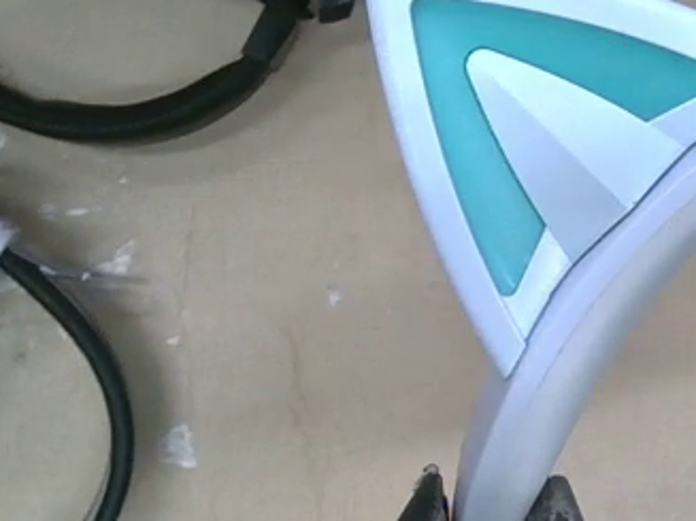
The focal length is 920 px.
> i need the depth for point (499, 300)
4.3 inches.
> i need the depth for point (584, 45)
4.1 inches.
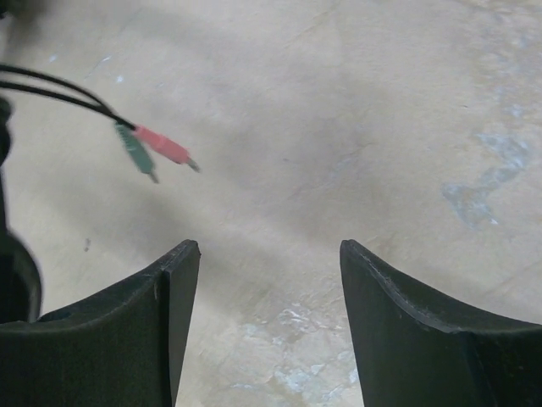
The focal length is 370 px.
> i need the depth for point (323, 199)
9.8 inches.
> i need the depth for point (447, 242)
9.0 inches.
